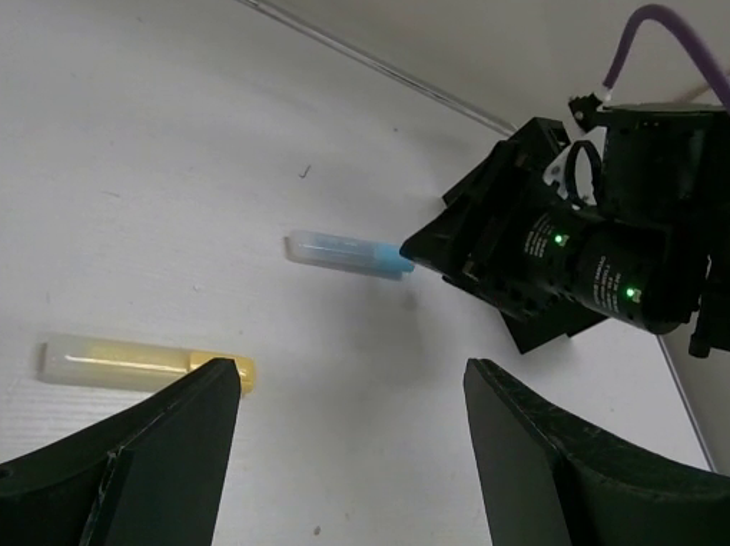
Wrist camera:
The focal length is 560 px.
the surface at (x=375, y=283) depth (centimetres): 47
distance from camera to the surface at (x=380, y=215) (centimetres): 52
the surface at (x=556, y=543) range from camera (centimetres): 7
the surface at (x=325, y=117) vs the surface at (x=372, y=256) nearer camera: surface at (x=372, y=256)
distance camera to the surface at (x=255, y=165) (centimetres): 46
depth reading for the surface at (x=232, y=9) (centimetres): 55
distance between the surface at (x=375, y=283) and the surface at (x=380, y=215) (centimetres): 8
